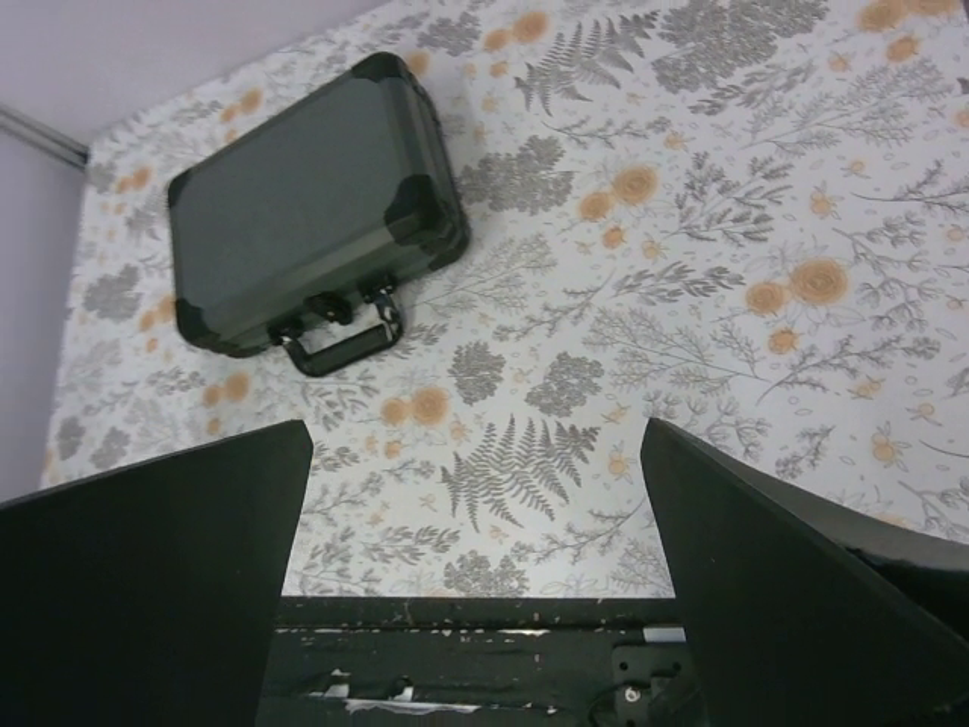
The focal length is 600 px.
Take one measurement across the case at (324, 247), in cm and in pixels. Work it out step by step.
Real size ≈ 28.1 cm
Endpoints: (252, 131), (387, 347)
Size in the image = √((387 - 252)² + (347 - 131)²) = 255 px
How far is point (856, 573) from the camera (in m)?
0.065
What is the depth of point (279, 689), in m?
0.580
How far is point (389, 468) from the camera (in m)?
0.593
